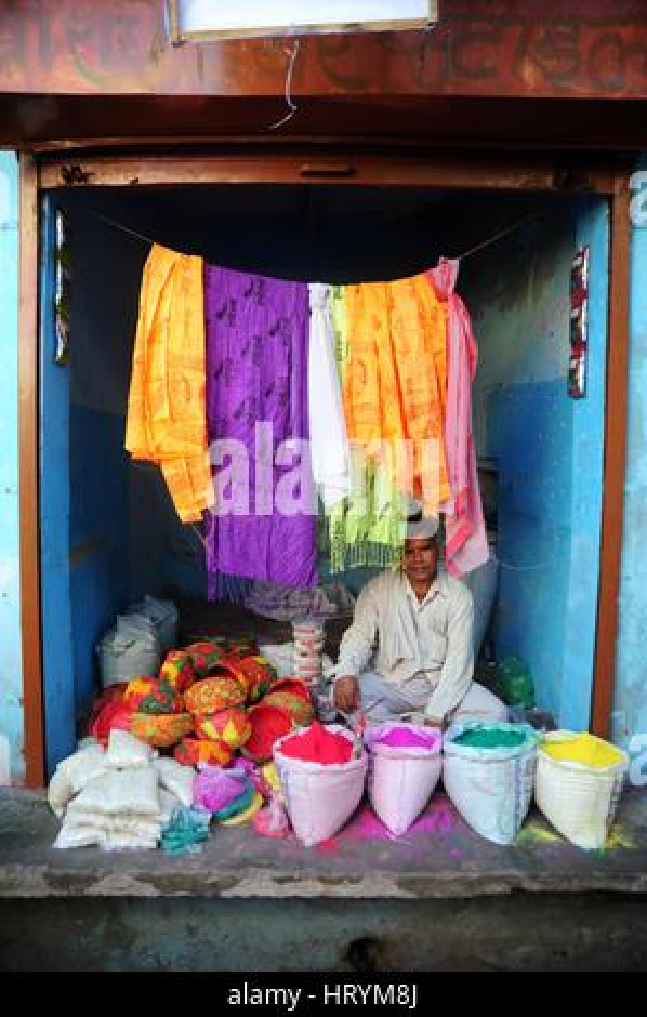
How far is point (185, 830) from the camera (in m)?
3.227
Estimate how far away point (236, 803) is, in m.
3.435
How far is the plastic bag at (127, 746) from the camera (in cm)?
356.7
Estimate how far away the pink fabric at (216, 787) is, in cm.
343.4
